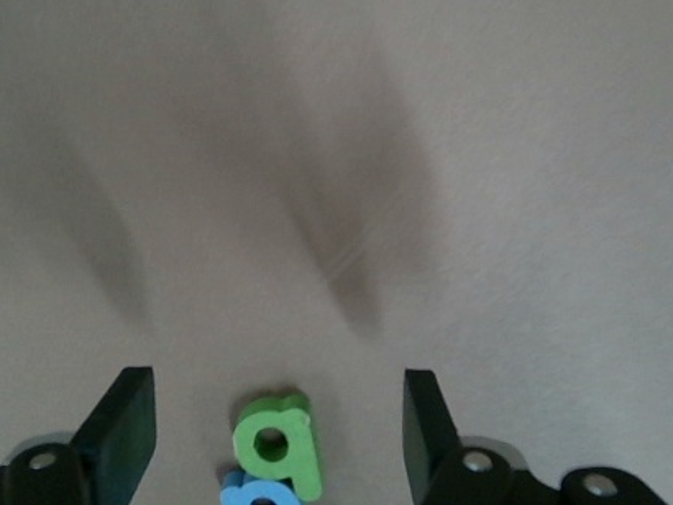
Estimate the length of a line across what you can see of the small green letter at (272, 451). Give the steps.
True size ≈ 2.4 cm
Opposite edges: (237, 456), (315, 445)
Size in the image = √((315 − 237)² + (456 − 445)²) = 79 px
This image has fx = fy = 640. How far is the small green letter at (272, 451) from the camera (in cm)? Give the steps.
Depth = focal length × true size ÷ size in the image = 640 × 2.4 ÷ 79 = 19.4 cm
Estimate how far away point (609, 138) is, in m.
0.17
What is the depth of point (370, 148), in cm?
17.5
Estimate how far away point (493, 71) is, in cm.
16.9
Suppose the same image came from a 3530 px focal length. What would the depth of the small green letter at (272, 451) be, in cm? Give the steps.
Depth = focal length × true size ÷ size in the image = 3530 × 2.4 ÷ 79 = 107.2 cm
